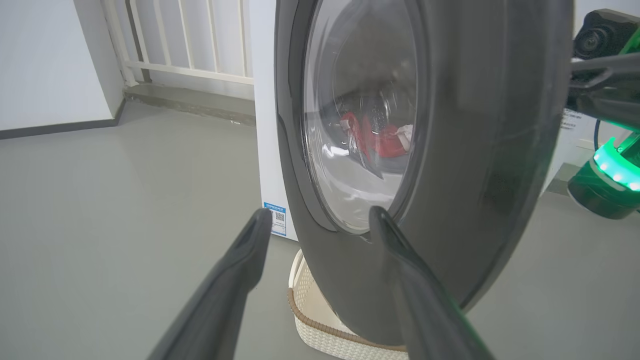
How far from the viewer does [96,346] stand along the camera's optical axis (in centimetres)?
46.8

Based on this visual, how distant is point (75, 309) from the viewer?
52.2 centimetres

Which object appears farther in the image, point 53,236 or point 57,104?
point 57,104

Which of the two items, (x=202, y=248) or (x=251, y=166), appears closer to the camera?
(x=202, y=248)

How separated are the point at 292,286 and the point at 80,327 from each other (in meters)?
0.473

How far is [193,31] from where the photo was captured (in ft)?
4.165

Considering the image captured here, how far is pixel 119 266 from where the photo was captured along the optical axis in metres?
0.624

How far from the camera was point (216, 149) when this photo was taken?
1.196 meters

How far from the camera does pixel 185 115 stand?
5.013 ft

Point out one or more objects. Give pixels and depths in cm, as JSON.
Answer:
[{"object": "white railing", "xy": [190, 71], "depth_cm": 139.3}]

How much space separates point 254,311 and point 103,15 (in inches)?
69.11

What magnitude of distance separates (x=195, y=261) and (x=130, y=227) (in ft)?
0.895

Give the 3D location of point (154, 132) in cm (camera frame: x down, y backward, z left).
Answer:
(-33.8, -131.4, 91.1)

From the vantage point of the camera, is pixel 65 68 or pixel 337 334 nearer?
pixel 337 334

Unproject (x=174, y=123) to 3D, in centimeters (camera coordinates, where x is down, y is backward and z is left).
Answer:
(-42.1, -142.7, 87.0)

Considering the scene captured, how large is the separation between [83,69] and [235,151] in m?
0.857

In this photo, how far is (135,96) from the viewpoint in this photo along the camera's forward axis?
4.874ft

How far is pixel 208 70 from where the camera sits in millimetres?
1380
